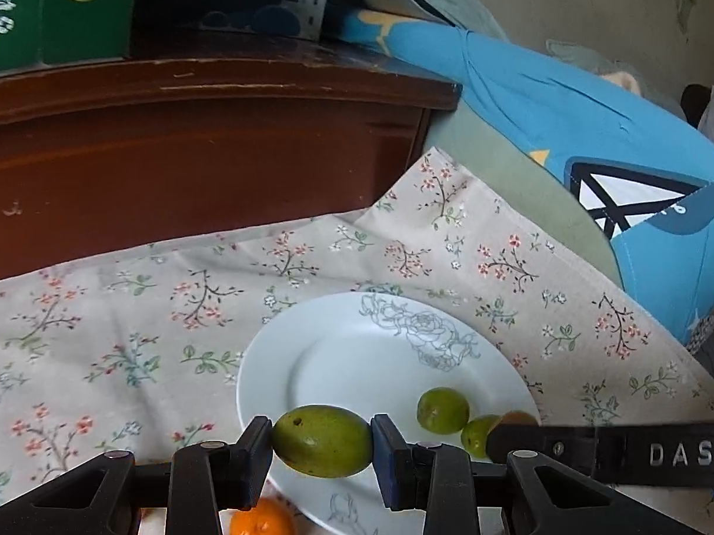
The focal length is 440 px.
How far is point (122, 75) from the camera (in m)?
0.224
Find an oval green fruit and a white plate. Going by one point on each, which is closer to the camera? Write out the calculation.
Oval green fruit: pixel (322, 441), depth ≈ 13.6 cm
White plate: pixel (360, 353), depth ≈ 30.9 cm
Compare the depths: 13.6 < 30.9
Answer: oval green fruit
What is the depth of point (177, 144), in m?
0.293
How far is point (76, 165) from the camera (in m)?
0.260
